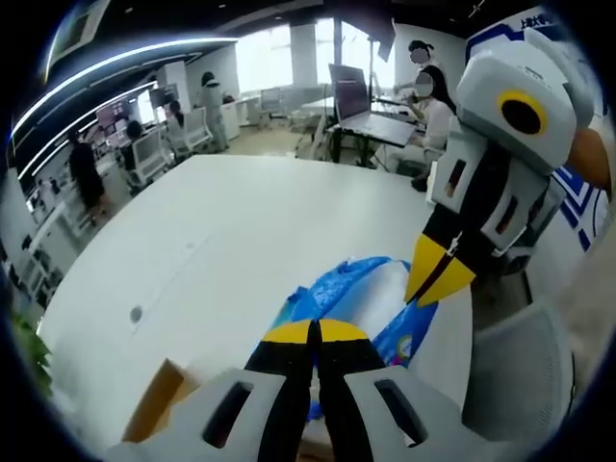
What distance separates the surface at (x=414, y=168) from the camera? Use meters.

Around 1.435 meters.

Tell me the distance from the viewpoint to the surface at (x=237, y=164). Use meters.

Around 0.731 meters.

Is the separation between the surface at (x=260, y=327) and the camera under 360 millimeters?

Yes.

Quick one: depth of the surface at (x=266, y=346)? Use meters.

Around 0.073 meters.

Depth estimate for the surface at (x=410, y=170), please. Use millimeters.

Around 1476 millimeters.

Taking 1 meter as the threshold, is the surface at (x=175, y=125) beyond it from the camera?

Yes.

